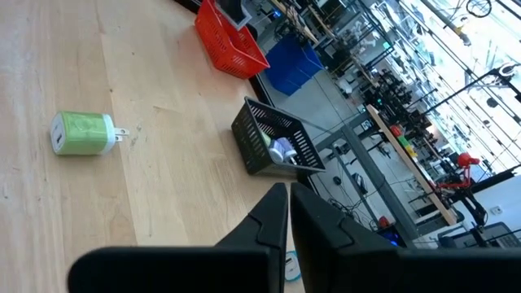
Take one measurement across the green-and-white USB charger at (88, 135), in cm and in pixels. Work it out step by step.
Real span: about 3.2 cm
Endpoints: (88, 155), (90, 113)
Span in pixels = sqrt((90 - 88)^2 + (155 - 113)^2) = 42 px
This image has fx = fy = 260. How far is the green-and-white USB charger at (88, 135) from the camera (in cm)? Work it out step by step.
Depth = focal length * real span / span in pixels = 260 * 3.2 / 42 = 19.8 cm
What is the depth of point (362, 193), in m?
2.39
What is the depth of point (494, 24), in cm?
315.9
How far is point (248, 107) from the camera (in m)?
0.36
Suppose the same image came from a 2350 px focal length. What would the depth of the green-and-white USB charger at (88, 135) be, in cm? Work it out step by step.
Depth = focal length * real span / span in pixels = 2350 * 3.2 / 42 = 179.0 cm
